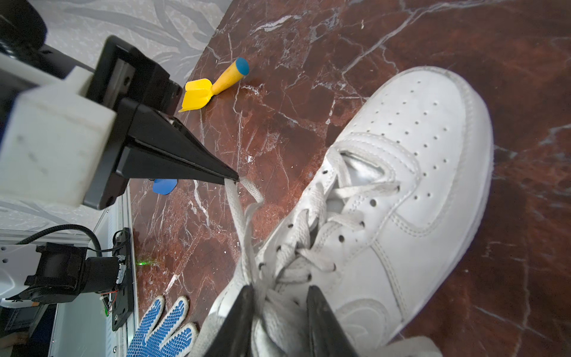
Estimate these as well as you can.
Q1. Does the blue-dotted glove at column 153, row 342 fall inside the left half of the frame?
A1. Yes

Q2. Would `dist(the yellow scoop at column 201, row 89) < dist(the shoe at column 373, row 237)` evaluate to true, with dist measured from the camera?
A2. No

Q3. From the camera's view, the yellow scoop at column 201, row 89 is not on which side of the shoe at column 373, row 237: right or left?
A3. Right

Q4. If the camera were focused on the yellow scoop at column 201, row 89, would switching to the shoe at column 373, row 237 mean focusing farther away?
A4. No

Q5. If you widened the canvas to add room next to the blue-dotted glove at column 153, row 342 on the side away from the shoe at column 373, row 237, which edge would you extend, right or left?
A5. Left

